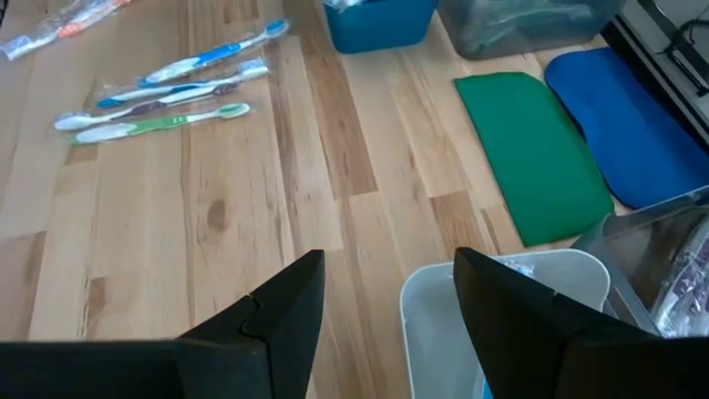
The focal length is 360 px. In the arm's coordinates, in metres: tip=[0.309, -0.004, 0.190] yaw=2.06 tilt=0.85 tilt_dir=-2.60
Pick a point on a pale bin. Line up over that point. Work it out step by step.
Pale bin: at (433, 333)
Spot straight below the gripper: (388, 339)
Error right in the picture ≈ 0.037 m
Error up in the picture ≈ 0.005 m
Picture right, in the arm's axes = (cos(yaw), sin(yaw)) = (cos(2.06), sin(2.06)) = (-0.470, 0.883)
Picture up, in the arm's axes = (-sin(yaw), cos(yaw)) = (-0.883, -0.470)
Move = error right × picture right + error up × picture up = 0.037 × (-0.470, 0.883) + 0.005 × (-0.883, -0.470) = (-0.022, 0.030) m
Target = tip + move = (0.309, -0.004) + (-0.022, 0.030) = (0.287, 0.026) m
Length of the move = √((-0.022)² + 0.030²) = 0.037 m
Already lined up (within 0.02 m)? 0.037 ≥ 0.02, so no
